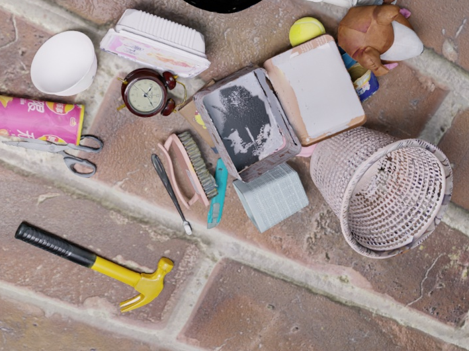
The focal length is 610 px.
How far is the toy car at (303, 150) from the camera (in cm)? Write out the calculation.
Edge pixels: (275, 151), (316, 144)
Actual size across the line of sight: about 8.1 cm
Size in pixels = sqrt((316 - 275)^2 + (151 - 144)^2) = 42 px
Depth = focal length * actual size / size in pixels = 610 * 8.1 / 42 = 117.6 cm
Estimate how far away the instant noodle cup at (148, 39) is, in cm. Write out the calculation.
Edge pixels: (109, 29), (210, 64)
Actual size across the line of sight: about 17.9 cm
Size in pixels = sqrt((210 - 109)^2 + (64 - 29)^2) = 107 px
Depth = focal length * actual size / size in pixels = 610 * 17.9 / 107 = 102.0 cm
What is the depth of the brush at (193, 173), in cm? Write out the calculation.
Edge pixels: (171, 133), (206, 206)
Actual size across the line of sight: about 14.9 cm
Size in pixels = sqrt((206 - 171)^2 + (206 - 133)^2) = 81 px
Depth = focal length * actual size / size in pixels = 610 * 14.9 / 81 = 112.2 cm
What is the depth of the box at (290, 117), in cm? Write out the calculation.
Edge pixels: (213, 141), (348, 73)
Actual size across the line of sight: about 26.8 cm
Size in pixels = sqrt((348 - 213)^2 + (141 - 73)^2) = 151 px
Depth = focal length * actual size / size in pixels = 610 * 26.8 / 151 = 108.3 cm
